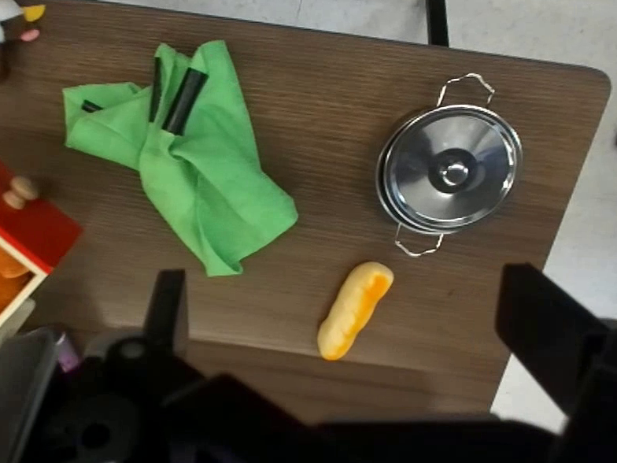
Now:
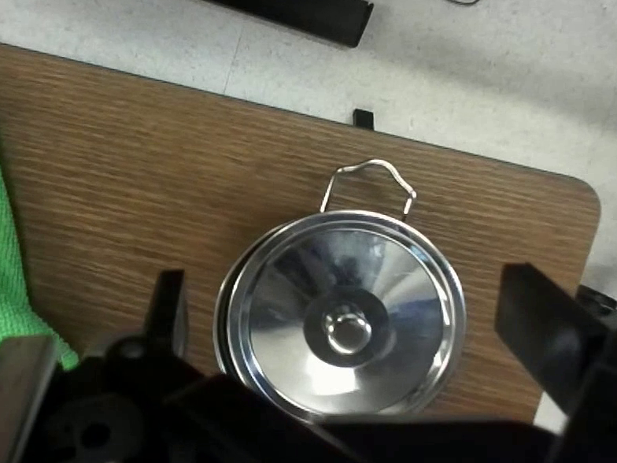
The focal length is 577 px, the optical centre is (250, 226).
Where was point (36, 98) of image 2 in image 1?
[260, 51]
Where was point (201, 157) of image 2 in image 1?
[360, 78]
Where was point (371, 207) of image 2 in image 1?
[466, 99]
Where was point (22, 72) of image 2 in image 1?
[250, 36]
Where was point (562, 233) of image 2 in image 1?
[585, 104]
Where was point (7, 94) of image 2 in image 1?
[242, 51]
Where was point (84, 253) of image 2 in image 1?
[292, 141]
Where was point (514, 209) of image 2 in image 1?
[555, 92]
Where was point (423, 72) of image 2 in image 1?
out of view
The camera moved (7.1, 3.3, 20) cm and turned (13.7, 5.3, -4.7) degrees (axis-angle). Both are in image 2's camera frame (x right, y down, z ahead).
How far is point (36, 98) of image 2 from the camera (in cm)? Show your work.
In image 1: (260, 51)
Lens distortion: small
With the camera's turn undone = (260, 51) rotated by (-13.7, -5.3, 4.7) degrees = (215, 193)
Parallax in x = 215 − 36 = 179 px
Pixels from centre = 215 − 250 = -35 px
Depth = (focal length × move right − pixels from centre × move ahead) ÷ parallax = (577 × 7.1 − (-35) × 20) ÷ 179 = (4096.7 − (-700)) ÷ 179 = 4796.7 ÷ 179 = 26.8 cm
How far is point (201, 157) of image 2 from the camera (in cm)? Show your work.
In image 1: (360, 78)
Lens distortion: small
With the camera's turn undone = (360, 78) rotated by (-13.7, -5.3, 4.7) degrees = (309, 227)
Parallax in x = 309 − 201 = 108 px
Pixels from centre = 309 − 250 = 59 px
Depth = (focal length × move right − pixels from centre × move ahead) ÷ parallax = (577 × 7.1 − 59 × 20) ÷ 108 = (4096.7 − 1180) ÷ 108 = 2916.7 ÷ 108 = 27.0 cm
